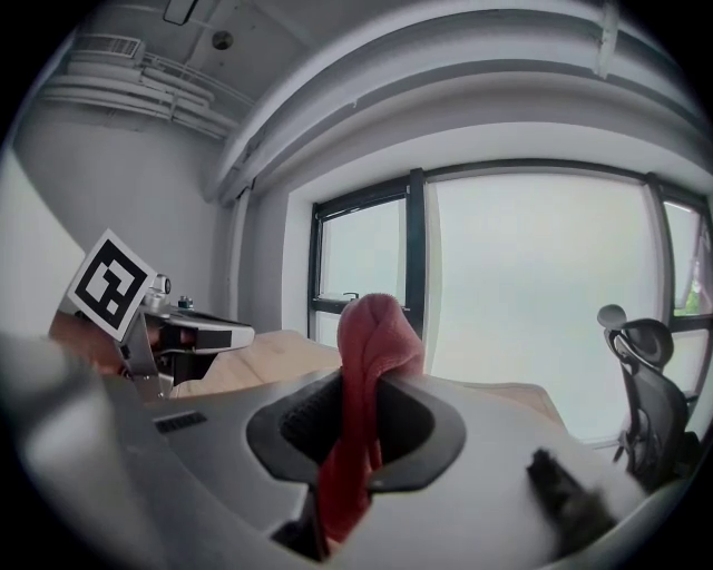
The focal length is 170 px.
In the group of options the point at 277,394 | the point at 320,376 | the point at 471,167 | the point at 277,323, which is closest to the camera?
the point at 277,394

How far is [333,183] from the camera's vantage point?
108.4 centimetres

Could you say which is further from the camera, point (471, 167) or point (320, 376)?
point (471, 167)

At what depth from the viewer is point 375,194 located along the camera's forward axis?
1.09 metres

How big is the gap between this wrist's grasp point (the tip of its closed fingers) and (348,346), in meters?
0.02

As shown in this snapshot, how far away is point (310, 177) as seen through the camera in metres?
1.06

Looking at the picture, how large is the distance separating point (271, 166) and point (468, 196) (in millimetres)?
1528

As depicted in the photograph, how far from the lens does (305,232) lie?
1.36 m

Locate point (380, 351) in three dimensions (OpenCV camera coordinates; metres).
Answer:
(0.012, 0.039, 0.093)

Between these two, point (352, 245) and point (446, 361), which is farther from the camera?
point (352, 245)

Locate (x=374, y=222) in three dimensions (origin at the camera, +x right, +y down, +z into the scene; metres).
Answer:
(0.105, -0.434, 1.147)

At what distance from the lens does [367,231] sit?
1.19 metres

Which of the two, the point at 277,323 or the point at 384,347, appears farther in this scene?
the point at 277,323

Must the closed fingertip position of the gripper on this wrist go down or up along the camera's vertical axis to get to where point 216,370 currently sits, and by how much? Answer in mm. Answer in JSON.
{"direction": "down", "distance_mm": 271}

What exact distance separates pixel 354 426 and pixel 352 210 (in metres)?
1.30

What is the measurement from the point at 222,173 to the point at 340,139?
1.05 m

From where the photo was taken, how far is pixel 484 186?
2.464 ft

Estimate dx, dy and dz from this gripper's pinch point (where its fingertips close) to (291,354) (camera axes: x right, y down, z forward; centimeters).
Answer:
(-31.3, 27.8, 61.6)

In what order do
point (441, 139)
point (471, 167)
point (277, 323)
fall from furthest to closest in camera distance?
point (277, 323), point (471, 167), point (441, 139)

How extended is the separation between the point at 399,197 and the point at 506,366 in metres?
1.16

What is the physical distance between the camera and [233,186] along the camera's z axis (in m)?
1.27

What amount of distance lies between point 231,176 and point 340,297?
1.68 m

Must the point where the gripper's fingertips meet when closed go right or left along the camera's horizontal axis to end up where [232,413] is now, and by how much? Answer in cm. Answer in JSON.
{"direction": "left", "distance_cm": 4.0}

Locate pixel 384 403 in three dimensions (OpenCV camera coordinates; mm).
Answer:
(14, 66, 81)

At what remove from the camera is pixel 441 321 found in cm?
89.0

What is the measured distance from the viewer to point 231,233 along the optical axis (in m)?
1.44

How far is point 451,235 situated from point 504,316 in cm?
52.0
